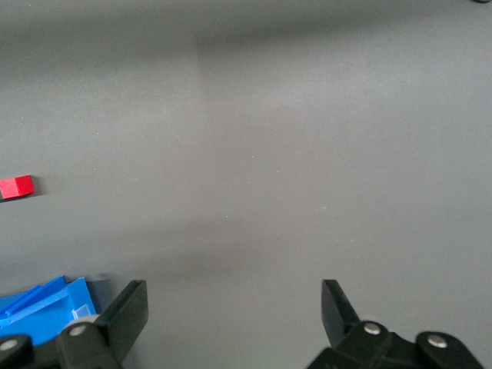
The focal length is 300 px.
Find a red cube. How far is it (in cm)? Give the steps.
Pixel: (15, 187)
Edges: (14, 177), (18, 197)
Size in the image = √((18 − 14)² + (197 − 177)²) = 20 px
Physical size ≈ 3.8 cm
Depth = focal length × physical size ÷ size in the image = 300 × 3.8 ÷ 20 = 57.0 cm
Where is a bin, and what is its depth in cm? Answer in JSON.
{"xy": [42, 304], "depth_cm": 52.3}
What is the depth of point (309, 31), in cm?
51.7
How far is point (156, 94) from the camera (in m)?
0.545
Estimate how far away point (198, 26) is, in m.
0.521
